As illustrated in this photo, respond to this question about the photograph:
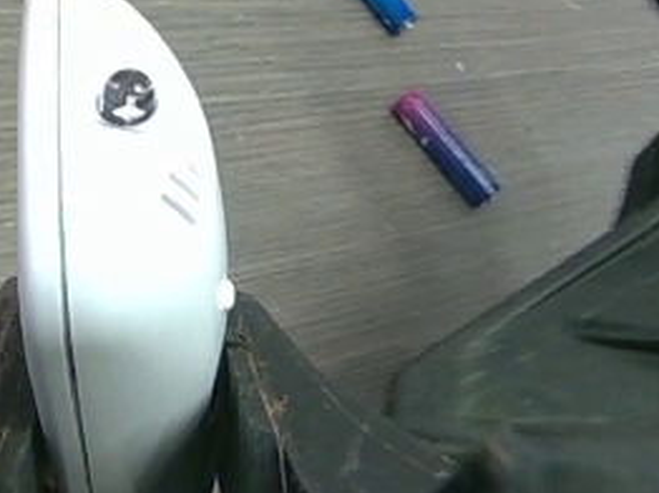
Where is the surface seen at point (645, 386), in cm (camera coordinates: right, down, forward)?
(5.3, 2.4, 18.2)

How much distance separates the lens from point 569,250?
0.34 metres

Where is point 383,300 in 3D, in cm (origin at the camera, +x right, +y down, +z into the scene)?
(1.4, 1.5, 28.4)

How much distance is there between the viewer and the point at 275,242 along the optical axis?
0.27 m

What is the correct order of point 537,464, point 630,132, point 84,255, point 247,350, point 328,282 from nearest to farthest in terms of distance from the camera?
point 537,464 < point 84,255 < point 247,350 < point 328,282 < point 630,132

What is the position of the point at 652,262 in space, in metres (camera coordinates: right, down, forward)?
(0.057, 0.003, 0.190)

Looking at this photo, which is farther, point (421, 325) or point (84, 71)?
point (421, 325)

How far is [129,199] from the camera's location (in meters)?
0.08

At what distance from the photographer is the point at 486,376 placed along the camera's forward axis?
0.18 meters

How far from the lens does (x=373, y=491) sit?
7.8cm

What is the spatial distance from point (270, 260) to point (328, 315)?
2.1 centimetres

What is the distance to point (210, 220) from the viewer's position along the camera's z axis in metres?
0.09

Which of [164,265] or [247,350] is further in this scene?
[247,350]

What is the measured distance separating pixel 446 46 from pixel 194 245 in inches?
11.44

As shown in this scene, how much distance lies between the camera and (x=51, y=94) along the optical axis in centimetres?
8.5

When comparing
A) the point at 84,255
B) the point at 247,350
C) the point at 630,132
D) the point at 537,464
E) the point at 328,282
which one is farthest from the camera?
the point at 630,132

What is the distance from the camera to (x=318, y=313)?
0.27 metres

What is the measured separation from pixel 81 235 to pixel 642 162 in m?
0.21

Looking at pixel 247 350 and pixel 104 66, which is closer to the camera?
pixel 104 66

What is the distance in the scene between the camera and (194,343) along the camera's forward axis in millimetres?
93
